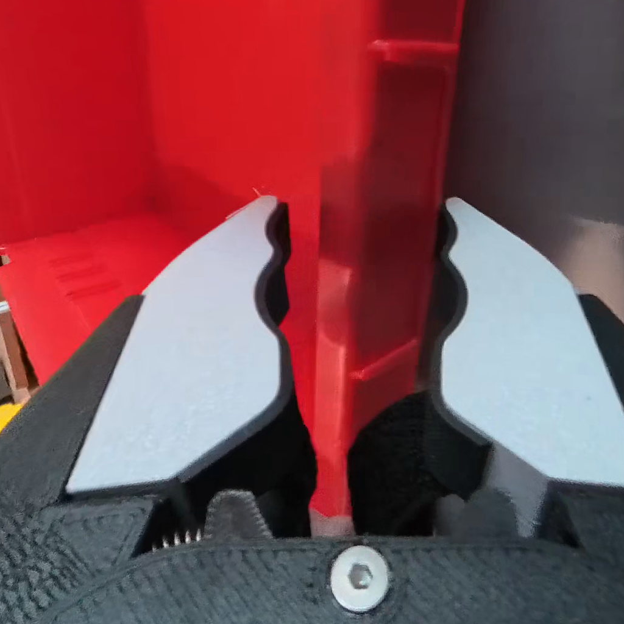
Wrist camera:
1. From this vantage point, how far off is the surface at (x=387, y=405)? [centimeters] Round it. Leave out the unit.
14
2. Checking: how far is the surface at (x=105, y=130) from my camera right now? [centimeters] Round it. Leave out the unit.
32
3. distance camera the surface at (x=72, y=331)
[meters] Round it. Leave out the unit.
0.25
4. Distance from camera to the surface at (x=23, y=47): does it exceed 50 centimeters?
No
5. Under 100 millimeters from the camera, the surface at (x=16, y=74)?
No
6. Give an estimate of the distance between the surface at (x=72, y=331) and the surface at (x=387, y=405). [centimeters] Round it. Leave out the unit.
17
